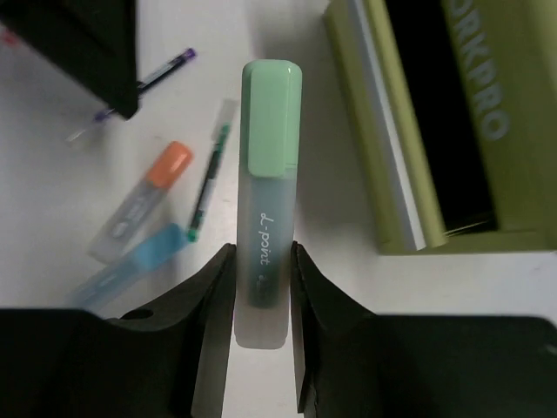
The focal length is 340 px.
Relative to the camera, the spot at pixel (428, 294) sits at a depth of 0.37m.
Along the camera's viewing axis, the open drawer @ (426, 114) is 0.26m out.
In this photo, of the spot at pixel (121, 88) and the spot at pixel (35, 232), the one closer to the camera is the spot at pixel (121, 88).
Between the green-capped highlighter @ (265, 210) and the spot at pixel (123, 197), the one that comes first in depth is the green-capped highlighter @ (265, 210).
